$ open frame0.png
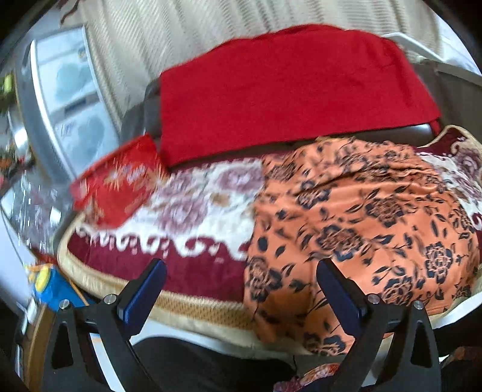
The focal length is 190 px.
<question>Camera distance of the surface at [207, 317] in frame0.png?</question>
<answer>252 millimetres.</answer>
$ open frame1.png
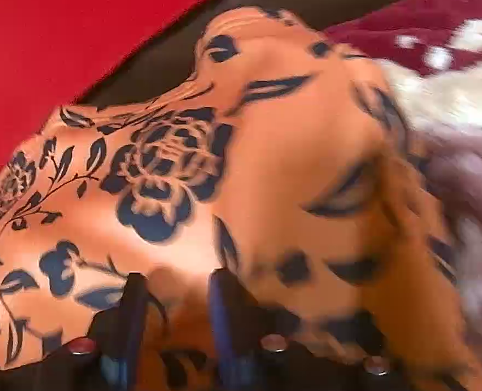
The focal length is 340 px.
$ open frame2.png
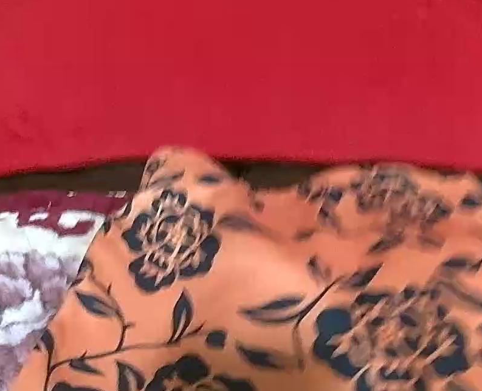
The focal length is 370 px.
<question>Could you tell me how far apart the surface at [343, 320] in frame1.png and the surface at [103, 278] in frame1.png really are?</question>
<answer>93 millimetres.</answer>
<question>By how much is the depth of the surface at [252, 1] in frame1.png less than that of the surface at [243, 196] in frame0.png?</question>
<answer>169 millimetres.</answer>
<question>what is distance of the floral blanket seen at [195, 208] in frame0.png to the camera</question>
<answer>375 millimetres.</answer>
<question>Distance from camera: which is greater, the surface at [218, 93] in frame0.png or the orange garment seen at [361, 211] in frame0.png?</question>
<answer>The surface at [218, 93] in frame0.png.</answer>
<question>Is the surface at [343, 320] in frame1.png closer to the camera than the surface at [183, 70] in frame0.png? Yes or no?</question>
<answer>Yes.</answer>
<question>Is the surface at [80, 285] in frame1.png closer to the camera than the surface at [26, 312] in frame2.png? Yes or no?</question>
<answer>Yes.</answer>
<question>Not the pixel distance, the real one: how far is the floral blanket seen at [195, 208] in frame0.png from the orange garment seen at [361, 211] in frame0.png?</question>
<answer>309 millimetres.</answer>
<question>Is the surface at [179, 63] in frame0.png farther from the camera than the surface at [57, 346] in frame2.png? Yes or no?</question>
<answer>Yes.</answer>
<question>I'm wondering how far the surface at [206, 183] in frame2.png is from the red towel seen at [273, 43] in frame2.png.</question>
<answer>189 millimetres.</answer>
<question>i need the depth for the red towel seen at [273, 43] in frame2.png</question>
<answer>354 millimetres.</answer>
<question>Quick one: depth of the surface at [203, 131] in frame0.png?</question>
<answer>625 millimetres.</answer>
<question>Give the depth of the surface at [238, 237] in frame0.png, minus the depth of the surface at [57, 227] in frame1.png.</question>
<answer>151 millimetres.</answer>
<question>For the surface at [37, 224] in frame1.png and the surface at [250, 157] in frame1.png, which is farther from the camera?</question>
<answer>The surface at [37, 224] in frame1.png.</answer>
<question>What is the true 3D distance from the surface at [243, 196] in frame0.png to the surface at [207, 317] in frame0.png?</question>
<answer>245 millimetres.</answer>
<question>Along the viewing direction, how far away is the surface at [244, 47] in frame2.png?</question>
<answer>356 millimetres.</answer>
